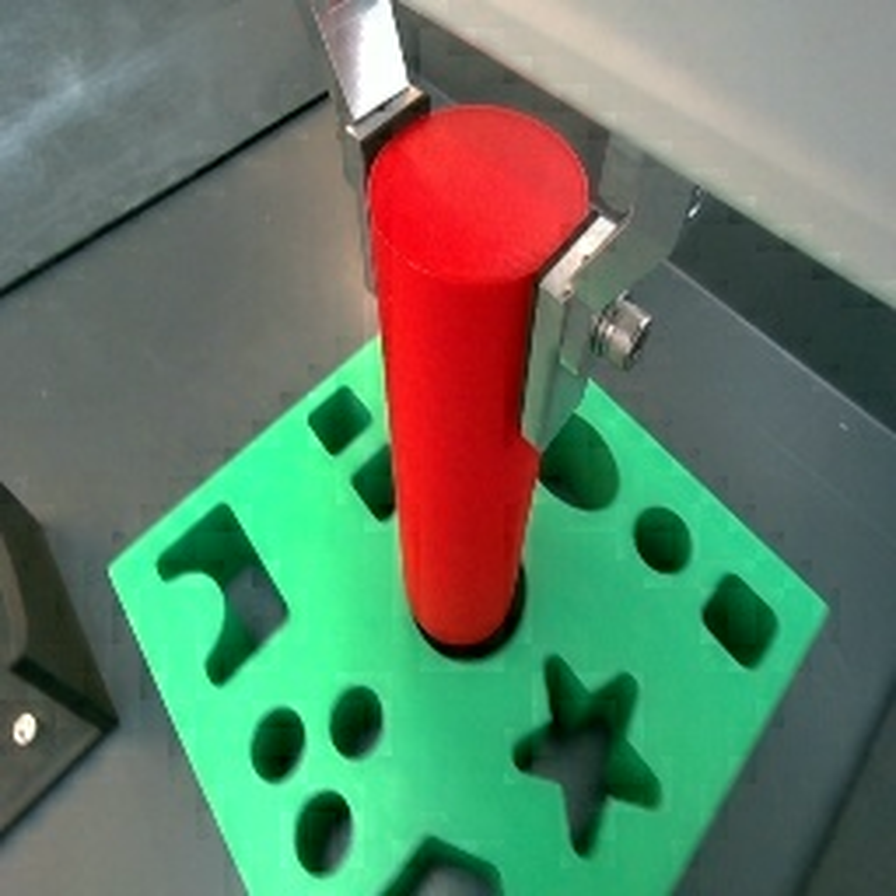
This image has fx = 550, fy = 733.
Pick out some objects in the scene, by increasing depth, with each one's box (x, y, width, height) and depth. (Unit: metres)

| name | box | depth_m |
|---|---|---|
| black plastic part | [0, 486, 116, 350] | 0.228 |
| green shape sorting board | [112, 343, 714, 553] | 0.232 |

